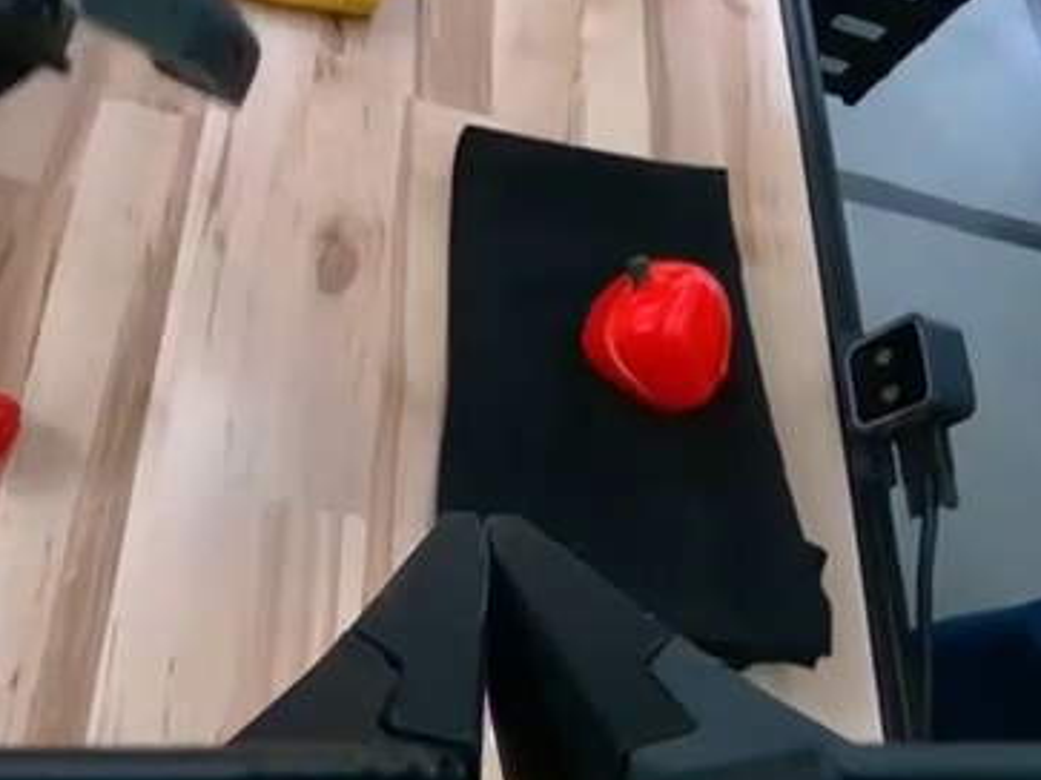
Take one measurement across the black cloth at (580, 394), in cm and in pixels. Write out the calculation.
True size ≈ 14.1 cm
Edges: (449, 388), (767, 403)
Apparent size = √((767 - 449)² + (403 - 388)²) = 318 px
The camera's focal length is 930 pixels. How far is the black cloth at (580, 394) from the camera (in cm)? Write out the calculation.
Distance = focal length · true size / apparent size = 930 · 14.1 / 318 = 41.2 cm
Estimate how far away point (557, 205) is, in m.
0.428
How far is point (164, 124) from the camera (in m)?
0.400
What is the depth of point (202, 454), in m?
0.348
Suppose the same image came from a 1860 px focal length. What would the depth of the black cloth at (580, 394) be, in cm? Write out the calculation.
Distance = focal length · true size / apparent size = 1860 · 14.1 / 318 = 82.5 cm
